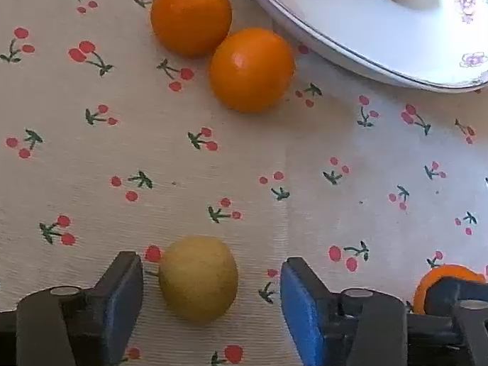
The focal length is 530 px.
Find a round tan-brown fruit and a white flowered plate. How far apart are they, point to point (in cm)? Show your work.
Round tan-brown fruit: pixel (198, 274), depth ≈ 15.2 cm
White flowered plate: pixel (438, 37), depth ≈ 28.5 cm
Difference across the image ≈ 16.8 cm
Depth difference = 28.5 − 15.2 = 13.3 cm
Total distance = √(difference across the image² + depth difference²) = √(16.8² + 13.3²) = 21.4 cm
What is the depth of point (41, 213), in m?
0.168
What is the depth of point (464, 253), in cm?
22.1
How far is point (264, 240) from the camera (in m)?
0.192
